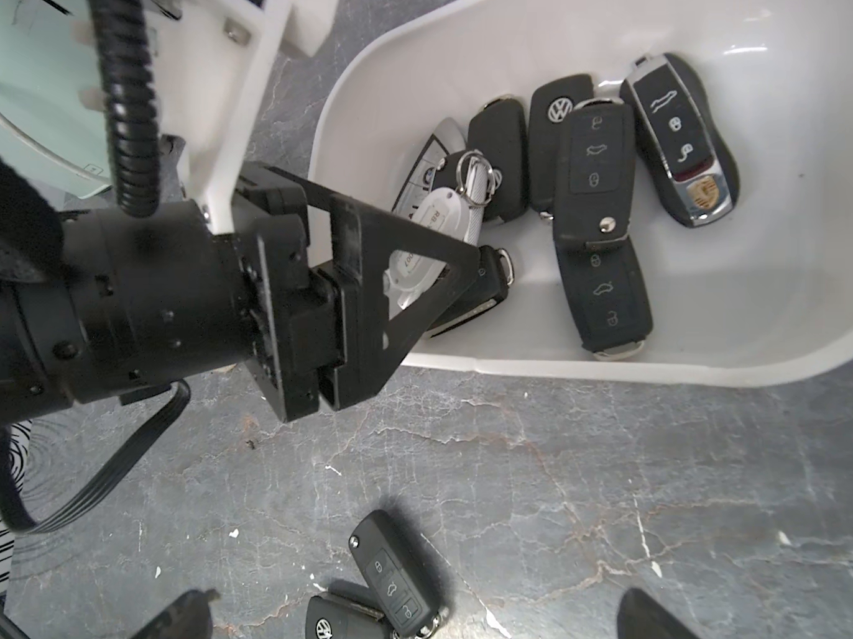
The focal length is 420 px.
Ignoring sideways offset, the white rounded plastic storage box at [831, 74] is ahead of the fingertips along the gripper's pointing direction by 13 centimetres.
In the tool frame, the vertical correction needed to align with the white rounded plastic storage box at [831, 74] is 11 centimetres up.
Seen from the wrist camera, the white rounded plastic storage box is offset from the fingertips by 16 centimetres to the right.
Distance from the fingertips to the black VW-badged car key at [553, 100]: 23 centimetres.
